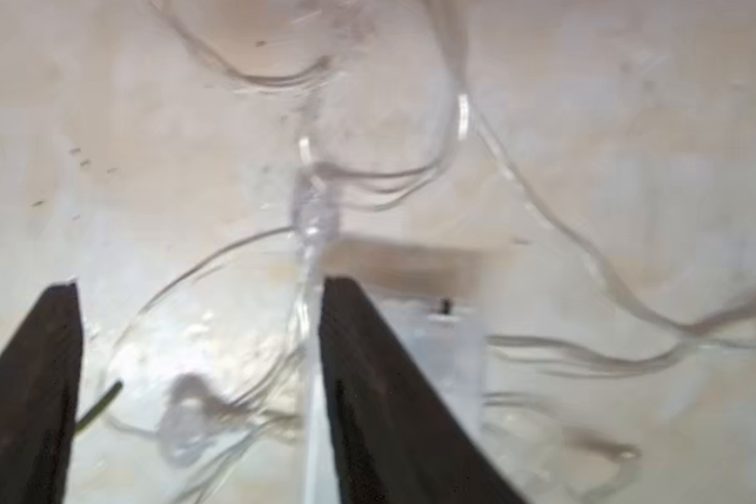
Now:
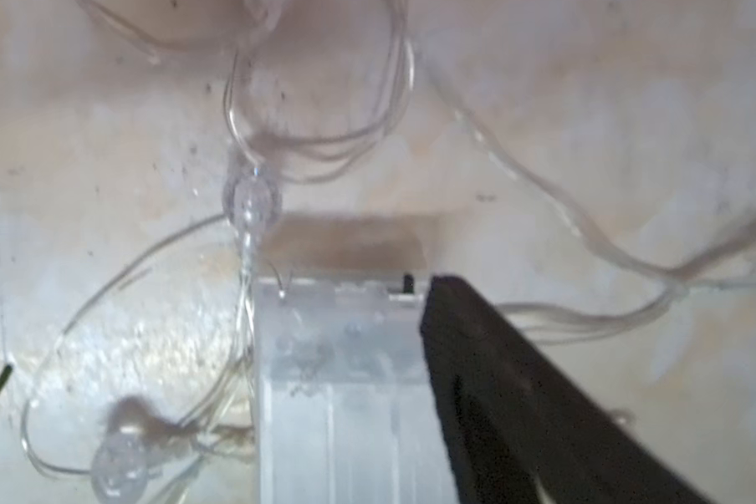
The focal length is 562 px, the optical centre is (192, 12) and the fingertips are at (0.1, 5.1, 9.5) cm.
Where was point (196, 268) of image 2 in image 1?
[259, 271]
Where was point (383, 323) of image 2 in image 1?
[422, 338]
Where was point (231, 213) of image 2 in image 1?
[296, 228]
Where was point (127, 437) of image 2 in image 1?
[188, 408]
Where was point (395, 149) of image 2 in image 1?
[443, 189]
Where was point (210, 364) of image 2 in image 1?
[265, 355]
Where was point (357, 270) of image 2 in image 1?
[401, 290]
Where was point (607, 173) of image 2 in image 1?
[633, 233]
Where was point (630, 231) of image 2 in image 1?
[650, 286]
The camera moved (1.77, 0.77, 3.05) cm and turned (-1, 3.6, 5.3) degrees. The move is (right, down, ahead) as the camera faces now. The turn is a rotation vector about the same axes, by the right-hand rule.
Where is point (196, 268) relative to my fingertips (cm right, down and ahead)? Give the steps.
Same point in image 1: (259, 271)
Lens distortion: small
Corrected for the turn = (259, 271) rotated by (1, -3.6, -5.3) degrees = (246, 252)
Parallax in x = 246 − 196 = 50 px
Pixels from centre = 246 − 192 = 54 px
Depth = (focal length × move right − pixels from centre × move ahead) ÷ parallax = (562 × 1.77 − 54 × 3.05) ÷ 50 = (994.74 − 164.7) ÷ 50 = 830.04 ÷ 50 = 16.6 cm
Right of the camera ≈ 0.1 cm
Down from the camera ≈ 7.1 cm
From the fingertips = (right, down, depth) − fingertips = (0.1, 7.1, 16.6) − (0.1, 5.1, 9.5) = (0.0, 2.0, 7.1) cm
Would closing now pinch that exact spot? no
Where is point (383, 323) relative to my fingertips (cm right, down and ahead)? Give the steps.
Same point in image 1: (422, 338)
Lens distortion: small, but non-square pixels can throw off triangulation
Estimated depth ≈ 16.3 cm
Right of the camera ≈ 5.5 cm
Down from the camera ≈ 8.4 cm
From the fingertips = (right, down, depth) − fingertips = (5.5, 8.4, 16.3) − (0.1, 5.1, 9.5) = (5.4, 3.3, 6.8) cm
Would closing now pinch that exact spot? no
